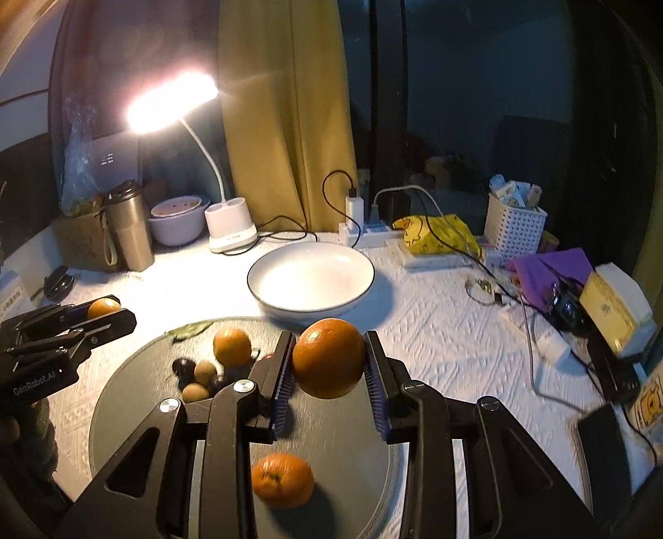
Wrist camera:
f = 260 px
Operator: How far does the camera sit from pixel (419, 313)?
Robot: 31.2cm.
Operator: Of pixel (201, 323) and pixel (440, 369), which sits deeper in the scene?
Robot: Pixel (201, 323).
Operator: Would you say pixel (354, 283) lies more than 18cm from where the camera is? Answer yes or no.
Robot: Yes.
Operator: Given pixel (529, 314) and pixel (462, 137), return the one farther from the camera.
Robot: Pixel (462, 137).
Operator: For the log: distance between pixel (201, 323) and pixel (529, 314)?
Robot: 42.9cm.
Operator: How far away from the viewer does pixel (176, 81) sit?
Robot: 24.2cm.
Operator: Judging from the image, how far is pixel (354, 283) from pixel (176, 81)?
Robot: 40.6cm.
